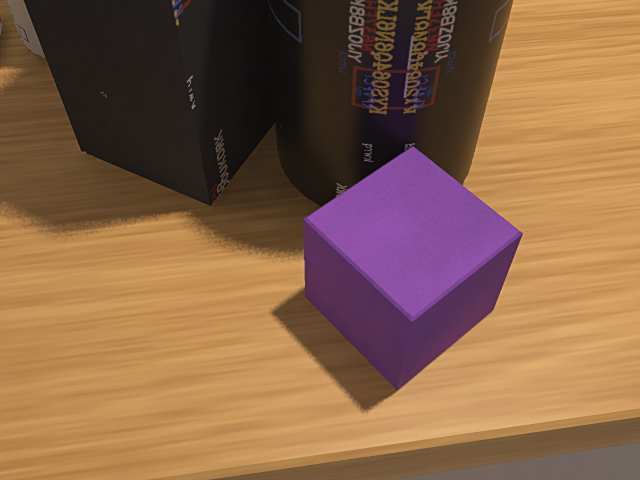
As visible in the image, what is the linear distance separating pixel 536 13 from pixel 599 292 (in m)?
0.15

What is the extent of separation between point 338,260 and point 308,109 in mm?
52

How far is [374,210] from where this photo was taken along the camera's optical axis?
8.43 inches

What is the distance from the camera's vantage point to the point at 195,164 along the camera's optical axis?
25.5 centimetres

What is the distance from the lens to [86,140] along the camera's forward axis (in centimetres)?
27.9

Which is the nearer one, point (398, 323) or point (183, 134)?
point (398, 323)

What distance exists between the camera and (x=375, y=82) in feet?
0.69

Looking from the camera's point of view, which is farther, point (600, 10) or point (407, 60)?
point (600, 10)

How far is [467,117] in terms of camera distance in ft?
0.77

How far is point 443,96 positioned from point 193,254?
104mm

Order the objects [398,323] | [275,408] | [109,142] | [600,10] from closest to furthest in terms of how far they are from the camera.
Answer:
[398,323] → [275,408] → [109,142] → [600,10]

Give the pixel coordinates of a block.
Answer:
(406, 263)

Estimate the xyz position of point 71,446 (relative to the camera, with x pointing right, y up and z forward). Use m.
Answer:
(-0.075, -0.062, 0.218)

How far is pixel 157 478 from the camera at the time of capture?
0.699 ft

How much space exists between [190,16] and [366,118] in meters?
0.06

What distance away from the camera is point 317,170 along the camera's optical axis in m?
0.25

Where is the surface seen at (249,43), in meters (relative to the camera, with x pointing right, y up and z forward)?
(-0.024, 0.067, 0.250)

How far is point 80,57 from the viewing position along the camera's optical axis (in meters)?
0.24
